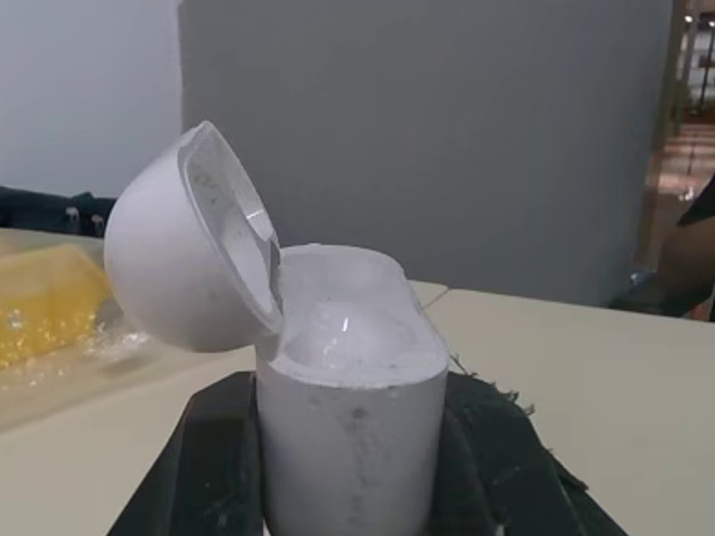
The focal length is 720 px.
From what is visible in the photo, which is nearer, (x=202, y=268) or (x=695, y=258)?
(x=202, y=268)

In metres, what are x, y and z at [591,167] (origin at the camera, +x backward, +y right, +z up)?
(-0.900, 0.280, 0.119)

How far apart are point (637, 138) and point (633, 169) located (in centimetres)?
3.7

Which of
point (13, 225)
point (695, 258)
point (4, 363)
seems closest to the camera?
point (4, 363)

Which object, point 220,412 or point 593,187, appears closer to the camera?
point 220,412

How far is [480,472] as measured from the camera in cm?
6.8

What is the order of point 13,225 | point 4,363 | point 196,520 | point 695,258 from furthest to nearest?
1. point 695,258
2. point 13,225
3. point 4,363
4. point 196,520

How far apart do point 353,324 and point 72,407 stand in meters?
0.365

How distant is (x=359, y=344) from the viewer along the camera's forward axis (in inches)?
2.95

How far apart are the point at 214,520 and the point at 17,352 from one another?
0.446m

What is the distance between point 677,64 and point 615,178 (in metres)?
0.145

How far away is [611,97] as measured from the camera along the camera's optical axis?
892mm

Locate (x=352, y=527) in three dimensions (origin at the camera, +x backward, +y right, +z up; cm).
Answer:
(-7.4, -0.1, -2.8)

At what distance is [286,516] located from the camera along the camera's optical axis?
0.249 ft

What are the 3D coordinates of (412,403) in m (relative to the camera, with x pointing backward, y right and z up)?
(-0.073, 0.006, -0.014)

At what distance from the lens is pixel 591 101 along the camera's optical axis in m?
0.891

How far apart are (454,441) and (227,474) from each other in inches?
0.96

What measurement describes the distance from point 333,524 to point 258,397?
0.016 m

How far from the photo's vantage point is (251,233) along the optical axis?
83mm

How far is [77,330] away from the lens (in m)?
0.484

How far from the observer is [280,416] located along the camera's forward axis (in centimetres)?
7.4

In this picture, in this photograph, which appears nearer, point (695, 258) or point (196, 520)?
point (196, 520)

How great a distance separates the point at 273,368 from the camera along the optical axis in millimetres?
73
